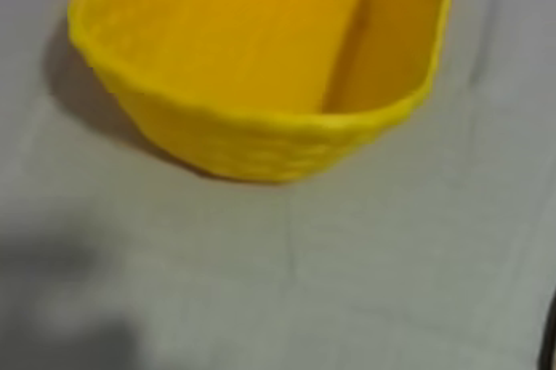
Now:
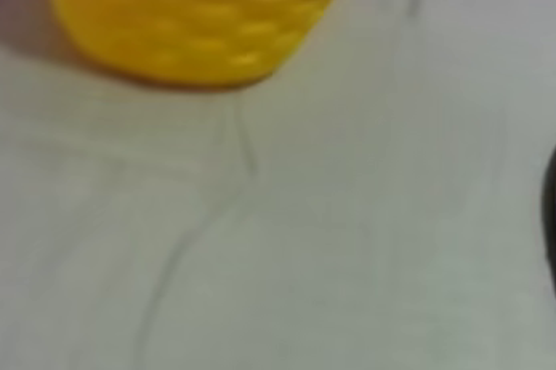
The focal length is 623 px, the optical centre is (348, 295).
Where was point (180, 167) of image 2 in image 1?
[230, 267]
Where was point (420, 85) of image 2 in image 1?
[466, 171]
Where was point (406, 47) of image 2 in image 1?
[462, 120]
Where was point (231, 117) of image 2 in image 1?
[280, 212]
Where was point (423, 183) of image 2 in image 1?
[442, 287]
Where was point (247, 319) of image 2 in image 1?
out of view
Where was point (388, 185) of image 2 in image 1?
[409, 288]
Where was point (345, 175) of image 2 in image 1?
[372, 278]
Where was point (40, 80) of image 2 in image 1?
[112, 161]
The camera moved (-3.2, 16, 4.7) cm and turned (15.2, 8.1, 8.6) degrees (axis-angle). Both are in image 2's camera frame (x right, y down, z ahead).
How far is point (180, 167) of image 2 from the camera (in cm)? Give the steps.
Match in image 1: (230, 267)
Lens distortion: too large to triangulate
Estimated depth: about 30.6 cm
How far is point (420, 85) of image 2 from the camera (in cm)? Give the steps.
Match in image 1: (466, 171)
Lens distortion: too large to triangulate
Estimated depth: about 39.3 cm
